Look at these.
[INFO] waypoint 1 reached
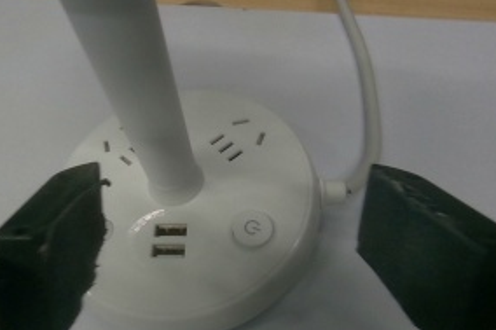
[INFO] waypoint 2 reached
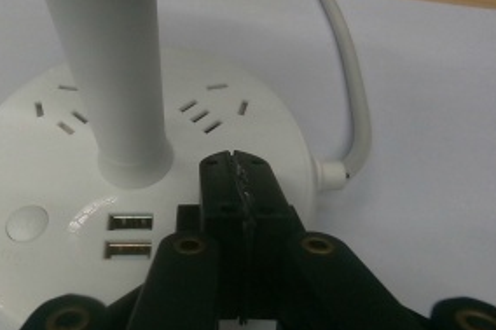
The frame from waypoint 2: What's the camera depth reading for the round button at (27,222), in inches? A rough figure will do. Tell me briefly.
Estimated at 4in.
